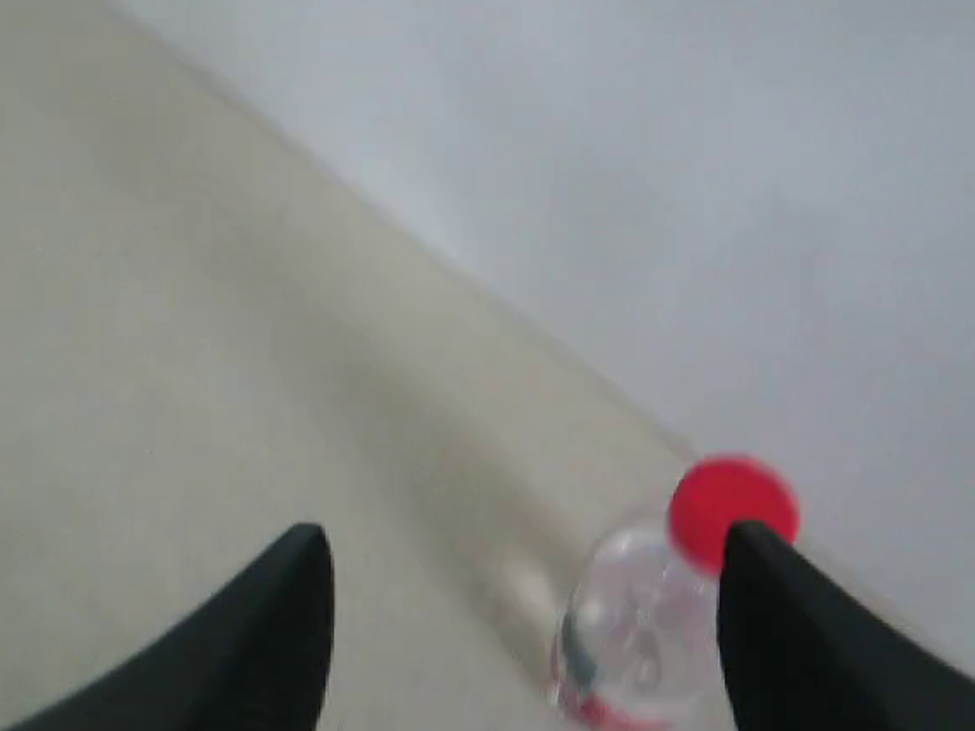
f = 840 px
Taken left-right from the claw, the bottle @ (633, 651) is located 34mm right.
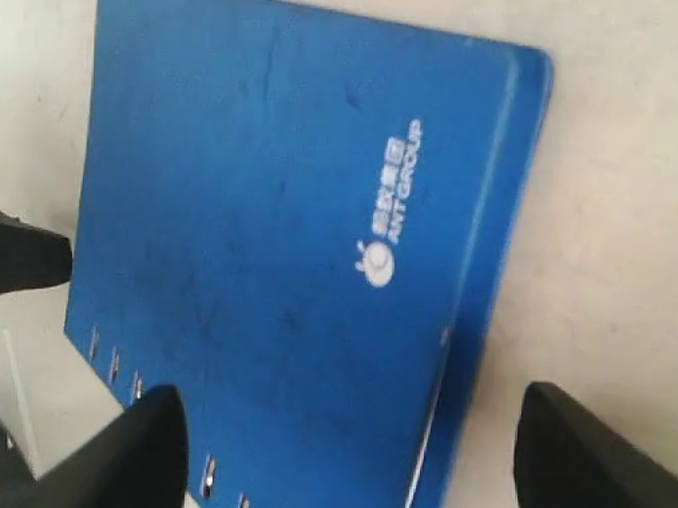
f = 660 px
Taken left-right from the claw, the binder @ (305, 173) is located 10mm left.
